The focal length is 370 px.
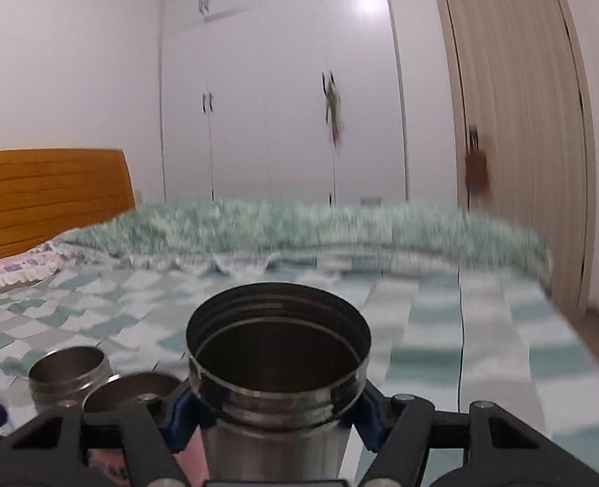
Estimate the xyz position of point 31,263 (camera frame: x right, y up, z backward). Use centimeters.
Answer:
(-99.0, -4.2, -110.4)

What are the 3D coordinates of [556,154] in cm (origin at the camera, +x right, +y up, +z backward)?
(152.3, 58.4, -176.2)

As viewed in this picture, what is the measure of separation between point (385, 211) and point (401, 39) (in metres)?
1.492

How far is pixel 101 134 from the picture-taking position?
204.0cm

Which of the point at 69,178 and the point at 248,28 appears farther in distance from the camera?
the point at 248,28

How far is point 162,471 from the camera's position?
0.055 meters

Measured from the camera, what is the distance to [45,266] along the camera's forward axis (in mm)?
1134

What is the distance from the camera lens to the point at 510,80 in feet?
5.853

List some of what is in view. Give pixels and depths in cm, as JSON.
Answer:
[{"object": "steel cup", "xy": [278, 382], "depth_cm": 13.8}]

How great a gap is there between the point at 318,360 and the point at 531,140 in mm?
2260

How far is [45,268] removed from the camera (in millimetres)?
1123

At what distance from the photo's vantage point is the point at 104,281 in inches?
38.99

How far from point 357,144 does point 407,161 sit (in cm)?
31.0

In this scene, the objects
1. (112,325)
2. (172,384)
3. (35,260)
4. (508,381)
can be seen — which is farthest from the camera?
(35,260)

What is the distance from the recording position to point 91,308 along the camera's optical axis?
2.518ft

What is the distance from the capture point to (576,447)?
232 mm

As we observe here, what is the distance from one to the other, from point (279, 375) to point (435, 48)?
7.604 ft

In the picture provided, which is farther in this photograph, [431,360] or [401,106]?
[401,106]
